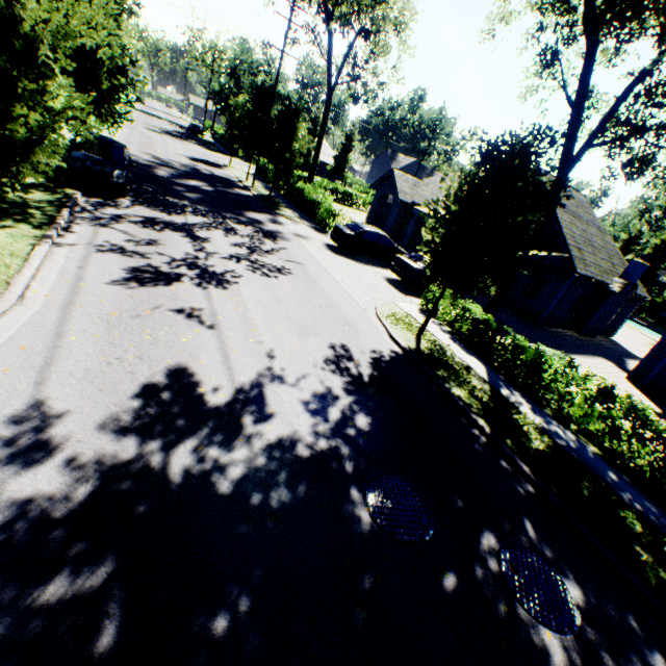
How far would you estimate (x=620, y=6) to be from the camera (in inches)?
317

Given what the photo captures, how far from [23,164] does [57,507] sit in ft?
17.3

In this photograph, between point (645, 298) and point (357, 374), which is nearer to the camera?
point (357, 374)

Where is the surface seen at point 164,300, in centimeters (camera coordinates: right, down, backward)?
(-391, -76, -775)

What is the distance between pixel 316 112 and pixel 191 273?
5222 cm

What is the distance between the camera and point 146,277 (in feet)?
27.5

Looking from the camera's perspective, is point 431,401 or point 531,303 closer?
point 431,401

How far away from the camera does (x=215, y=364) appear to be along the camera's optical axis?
20.9ft

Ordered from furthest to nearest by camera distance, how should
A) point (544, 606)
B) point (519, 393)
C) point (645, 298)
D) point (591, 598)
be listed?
point (645, 298) → point (519, 393) → point (591, 598) → point (544, 606)

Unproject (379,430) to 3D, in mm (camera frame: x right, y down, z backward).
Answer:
(889, 1868, -6395)

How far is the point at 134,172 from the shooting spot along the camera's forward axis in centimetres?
1767

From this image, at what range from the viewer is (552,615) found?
438 centimetres

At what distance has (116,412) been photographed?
4.70m

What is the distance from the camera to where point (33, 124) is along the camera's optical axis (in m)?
4.72

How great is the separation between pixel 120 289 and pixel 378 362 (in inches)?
250

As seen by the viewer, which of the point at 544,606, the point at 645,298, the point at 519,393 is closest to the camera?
the point at 544,606

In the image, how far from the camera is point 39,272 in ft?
23.0

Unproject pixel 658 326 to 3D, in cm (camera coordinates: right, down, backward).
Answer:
(4666, -97, -4778)

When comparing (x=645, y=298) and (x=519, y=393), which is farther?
(x=645, y=298)

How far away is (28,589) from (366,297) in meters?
11.4

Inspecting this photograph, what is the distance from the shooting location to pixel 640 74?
34.0ft

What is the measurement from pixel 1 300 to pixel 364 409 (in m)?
6.78

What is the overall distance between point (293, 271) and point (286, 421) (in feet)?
26.3
